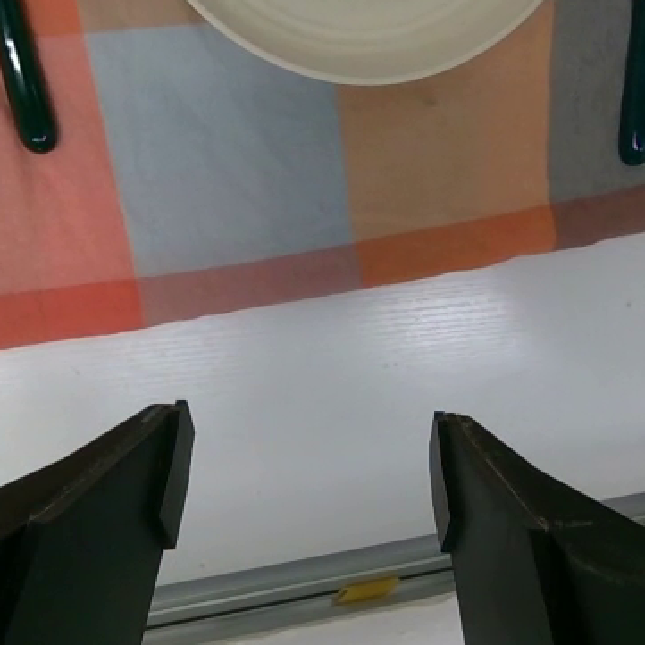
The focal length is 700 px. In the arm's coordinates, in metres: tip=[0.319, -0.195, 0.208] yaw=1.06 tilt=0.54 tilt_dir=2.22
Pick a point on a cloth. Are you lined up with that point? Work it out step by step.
Cloth: pixel (217, 181)
Going straight down, the gripper lands at: (226, 230)
Gap right in the image ≈ -0.002 m
Gap up in the image ≈ 0.023 m
Image right, in the arm's axes = (cos(yaw), sin(yaw)) = (cos(1.06), sin(1.06)) = (0.489, 0.872)
Image up, in the arm's axes = (-sin(yaw), cos(yaw)) = (-0.872, 0.489)
Move = gap right × image right + gap up × image up = -0.002 × (0.489, 0.872) + 0.023 × (-0.872, 0.489) = (-0.021, 0.010) m
New position = tip + move = (0.319, -0.195) + (-0.021, 0.010) = (0.298, -0.185) m
Length of the move = √((-0.021)² + 0.010²) = 0.023 m
Lined up (within 0.02 m)? 0.023 ≥ 0.02, so no
